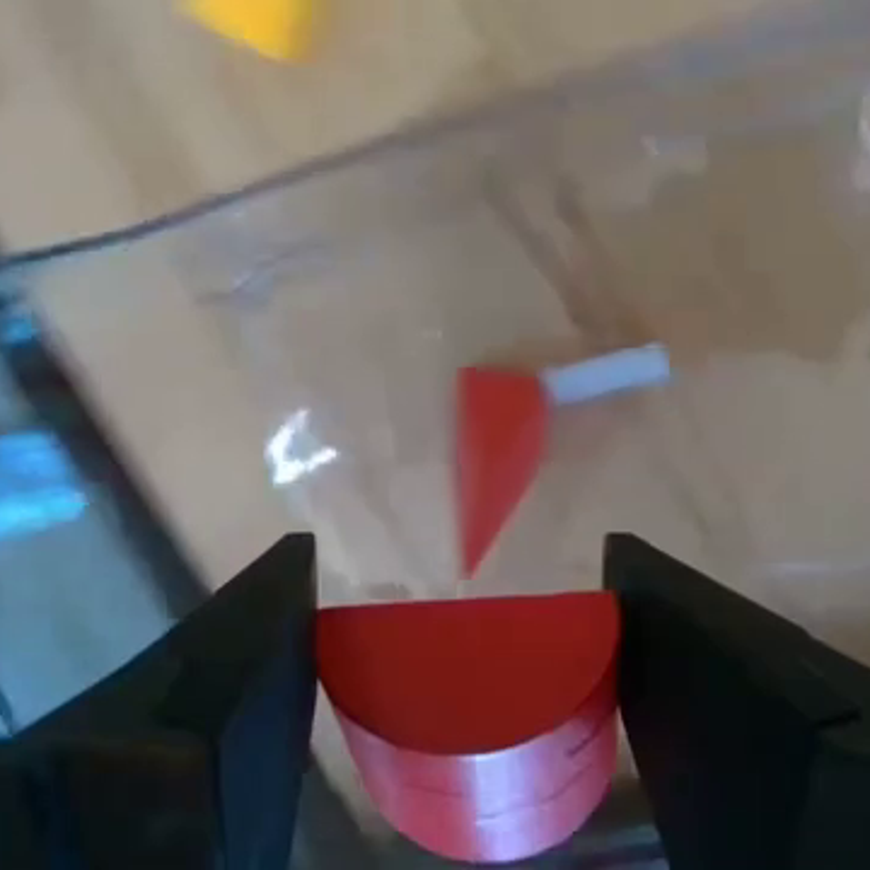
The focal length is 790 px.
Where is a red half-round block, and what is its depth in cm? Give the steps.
Location: (465, 680)
Edges: (346, 738), (614, 722)
Span in pixels = sqrt((614 - 346)^2 + (738 - 722)^2) = 268 px
Physical span: about 3.1 cm
Depth = focal length * physical span / span in pixels = 790 * 3.1 / 268 = 9.1 cm
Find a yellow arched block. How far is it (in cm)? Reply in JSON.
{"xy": [271, 37], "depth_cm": 21.0}
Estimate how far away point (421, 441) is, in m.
0.233
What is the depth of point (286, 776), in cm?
7.8
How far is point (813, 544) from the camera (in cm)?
19.0
